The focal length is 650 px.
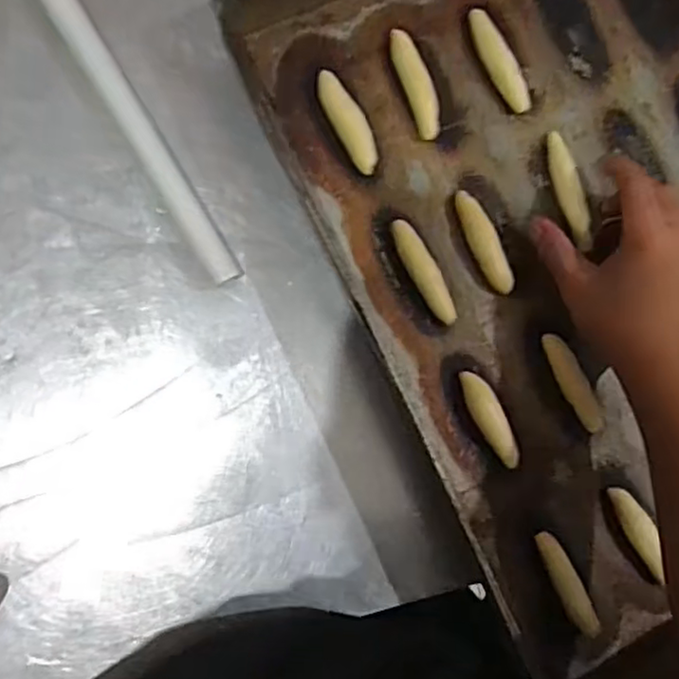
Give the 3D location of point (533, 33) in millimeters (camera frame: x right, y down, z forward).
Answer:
(136, -214, 453)

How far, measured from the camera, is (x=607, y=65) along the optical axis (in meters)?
0.459

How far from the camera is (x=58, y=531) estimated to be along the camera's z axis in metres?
0.401

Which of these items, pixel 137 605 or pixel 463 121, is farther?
pixel 463 121

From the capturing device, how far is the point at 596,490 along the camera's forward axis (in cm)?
44.4

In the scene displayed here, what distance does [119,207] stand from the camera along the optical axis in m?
0.411

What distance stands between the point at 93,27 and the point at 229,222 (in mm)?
145

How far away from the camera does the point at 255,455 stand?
42.0cm

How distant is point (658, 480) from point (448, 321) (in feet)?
0.516

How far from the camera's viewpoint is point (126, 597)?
404 millimetres

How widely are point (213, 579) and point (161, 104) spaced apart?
0.994 ft

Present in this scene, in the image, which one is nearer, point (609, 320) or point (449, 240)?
point (609, 320)

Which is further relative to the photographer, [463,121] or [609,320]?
[463,121]

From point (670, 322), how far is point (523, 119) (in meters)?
0.175

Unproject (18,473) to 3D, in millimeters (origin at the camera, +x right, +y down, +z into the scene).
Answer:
(-197, 82, 396)

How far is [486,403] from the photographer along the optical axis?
1.411 feet

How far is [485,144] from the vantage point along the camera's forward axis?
448 millimetres

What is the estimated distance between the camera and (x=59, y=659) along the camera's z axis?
0.393 m

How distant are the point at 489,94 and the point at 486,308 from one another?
15.0 centimetres

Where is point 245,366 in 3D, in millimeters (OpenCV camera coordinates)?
(-61, 18, 419)

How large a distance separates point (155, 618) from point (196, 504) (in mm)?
73
